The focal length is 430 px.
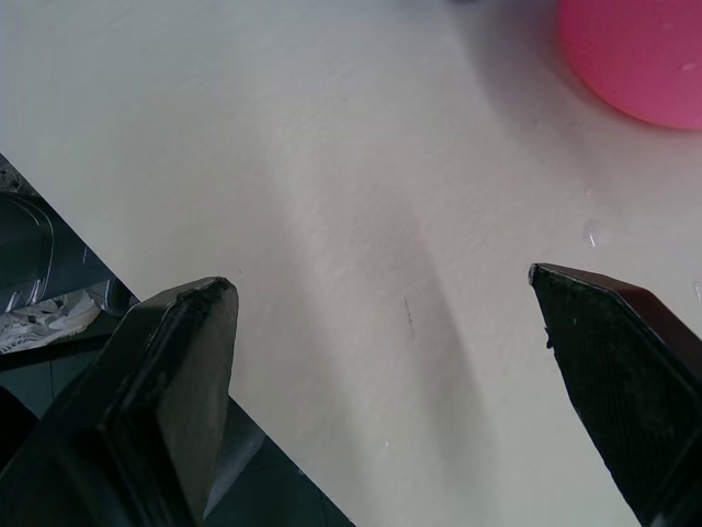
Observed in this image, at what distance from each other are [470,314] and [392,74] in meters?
0.102

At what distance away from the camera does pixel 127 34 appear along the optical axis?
0.187m

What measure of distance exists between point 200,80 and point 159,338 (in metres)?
0.148

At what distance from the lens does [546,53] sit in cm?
17.5

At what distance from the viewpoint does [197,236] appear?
160 mm

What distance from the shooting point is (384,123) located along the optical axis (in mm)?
171

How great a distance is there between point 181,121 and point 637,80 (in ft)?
0.550

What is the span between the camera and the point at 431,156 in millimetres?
166

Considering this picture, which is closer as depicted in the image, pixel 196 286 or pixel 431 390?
pixel 196 286

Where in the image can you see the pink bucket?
(642, 55)

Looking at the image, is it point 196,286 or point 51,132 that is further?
point 51,132

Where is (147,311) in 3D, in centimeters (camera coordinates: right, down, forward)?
(-3.3, 0.9, 7.0)

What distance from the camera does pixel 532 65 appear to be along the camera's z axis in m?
0.175

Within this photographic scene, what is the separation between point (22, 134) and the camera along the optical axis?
0.571 feet

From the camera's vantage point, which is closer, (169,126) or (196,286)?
(196,286)

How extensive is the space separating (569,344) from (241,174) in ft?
0.420

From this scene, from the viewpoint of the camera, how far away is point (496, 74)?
175 mm

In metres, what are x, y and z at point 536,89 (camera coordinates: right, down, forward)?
(0.075, -0.068, 0.172)
